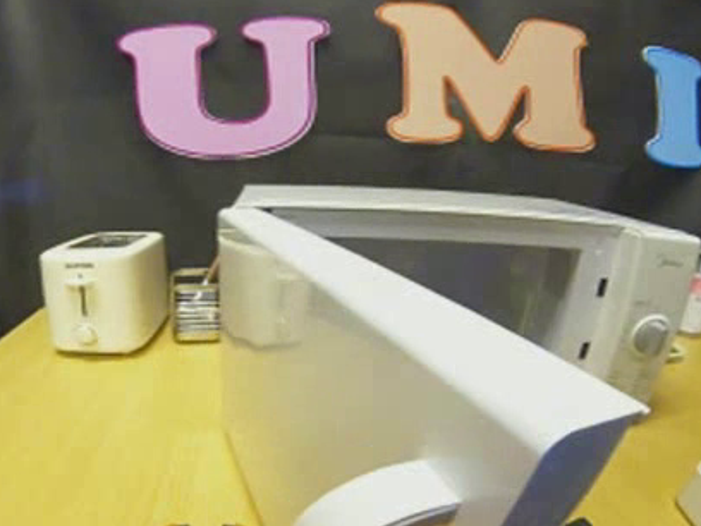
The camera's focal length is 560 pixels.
Measured from the camera, the white toaster @ (102,289) is 0.577m away.
Measured from the camera, the small rack @ (195,306) is 0.701m away.
Measured from the camera, the point at (306,361) is 0.226m away.
Measured from the camera, the point at (438,71) is 0.801m away.
